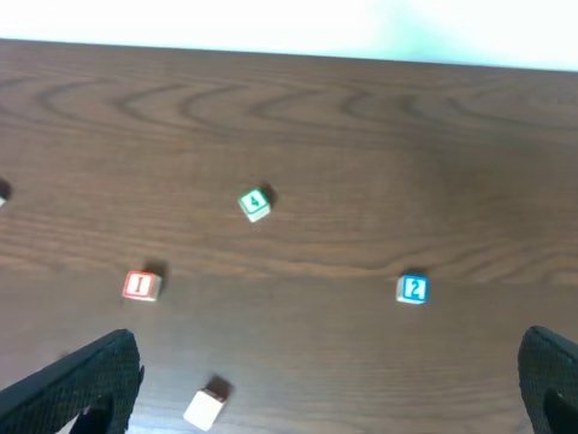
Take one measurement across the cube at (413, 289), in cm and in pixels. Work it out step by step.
Physical size ≈ 3.9 cm
Opposite edges: (396, 289), (428, 289)
Size in the image = 428 − 396 = 32 px
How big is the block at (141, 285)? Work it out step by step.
Physical size ≈ 3.4 cm
Opposite edges: (139, 300), (144, 271)
Size in the image = √((144 − 139)² + (300 − 271)²) = 29 px
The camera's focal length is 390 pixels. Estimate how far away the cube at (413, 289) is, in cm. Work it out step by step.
Depth = focal length × physical size ÷ size in the image = 390 × 3.9 ÷ 32 = 47.5 cm
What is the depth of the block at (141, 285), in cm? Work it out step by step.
Depth = focal length × physical size ÷ size in the image = 390 × 3.4 ÷ 29 = 45.7 cm
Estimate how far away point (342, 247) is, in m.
0.524
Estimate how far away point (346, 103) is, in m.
0.593
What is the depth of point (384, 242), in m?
0.530
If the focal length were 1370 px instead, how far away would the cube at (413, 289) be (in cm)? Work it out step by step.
Depth = focal length × physical size ÷ size in the image = 1370 × 3.9 ÷ 32 = 167.0 cm
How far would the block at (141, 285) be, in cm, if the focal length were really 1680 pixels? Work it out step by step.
Depth = focal length × physical size ÷ size in the image = 1680 × 3.4 ÷ 29 = 197.0 cm
